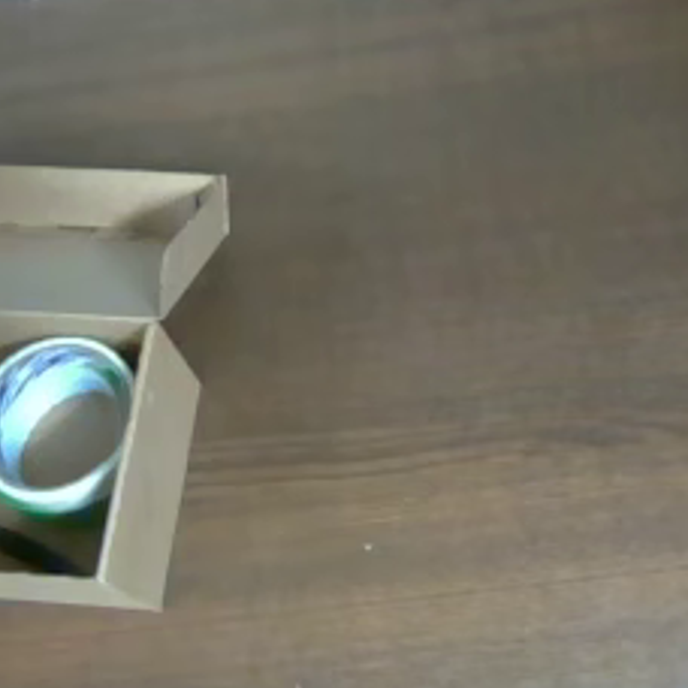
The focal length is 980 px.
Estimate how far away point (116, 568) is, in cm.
46.6
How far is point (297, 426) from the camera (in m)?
0.584
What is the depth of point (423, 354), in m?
0.603
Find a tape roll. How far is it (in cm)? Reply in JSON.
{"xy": [61, 366], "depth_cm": 55.0}
